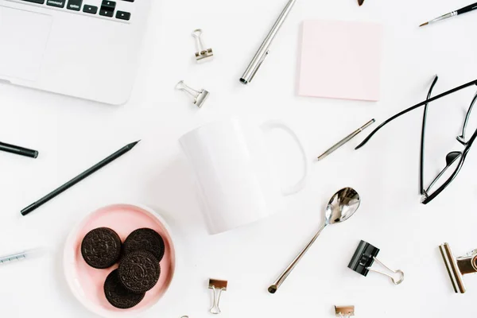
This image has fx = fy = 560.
I'd like to know the width of the white ceramic mug. Give it in centimetres. A rough figure will do.
=> 9
Please determine how far apart the pink sticky note at 340,60 and the black binder clip at 368,261 are. Give it in centimetres. A rough figure will do.
=> 20
How much jaw opening does the black binder clip at 368,261 require? Give it in centimetres. A rough figure will do.
=> 3
The pink sticky note width? Give it in centimetres. A rough figure will do.
=> 8
Where along the depth axis is the black pencil at 78,179, counting from the camera? Give it in centimetres. A rough figure will do.
=> 55
How long does the metal spoon measure from end to end? Give it in centimetres. A rough figure will do.
=> 13
